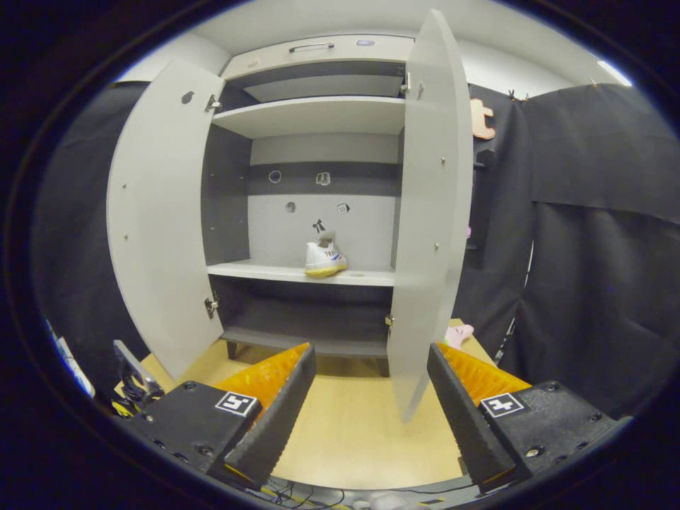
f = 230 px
The point at (421,371) further away than the point at (261,196)? Write 1 for yes and 0 for no. -> 0
The point at (189,293) further away than the point at (212,227)? Write 1 for yes and 0 for no. -> 0
The point at (364,399) further away than the point at (306,316)? Write 1 for yes and 0 for no. -> 0
i need the depth for the point at (301,180)
Don't use digits. -> seventy centimetres
